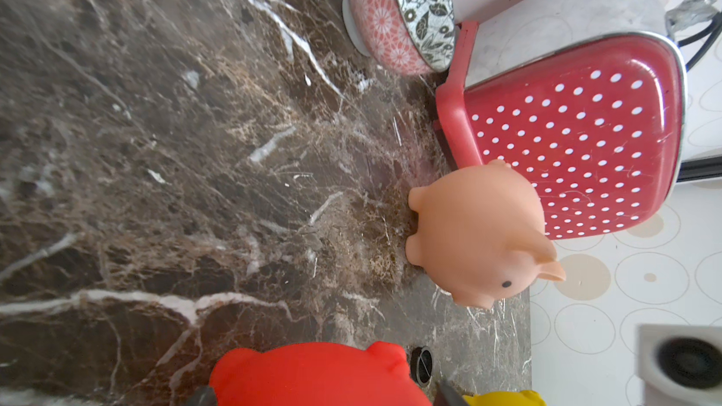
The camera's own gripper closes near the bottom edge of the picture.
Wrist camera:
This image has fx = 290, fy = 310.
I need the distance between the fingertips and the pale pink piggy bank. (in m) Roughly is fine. 0.19 m
